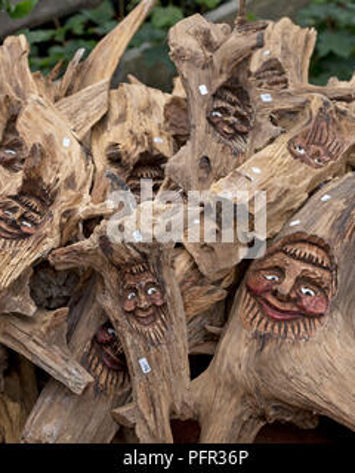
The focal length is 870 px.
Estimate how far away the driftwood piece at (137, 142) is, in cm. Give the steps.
Edges: (132, 83), (132, 189)
True span: about 31.2 cm
Apparent span = 189 - 83 = 106 px
Depth = focal length * true span / apparent span = 870 * 31.2 / 106 = 256.1 cm
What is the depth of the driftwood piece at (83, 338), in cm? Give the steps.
Edges: (99, 281), (33, 443)
True span: about 41.9 cm
Apparent span = sqrt((99 - 33)^2 + (443 - 281)^2) = 175 px
Depth = focal length * true span / apparent span = 870 * 41.9 / 175 = 208.3 cm
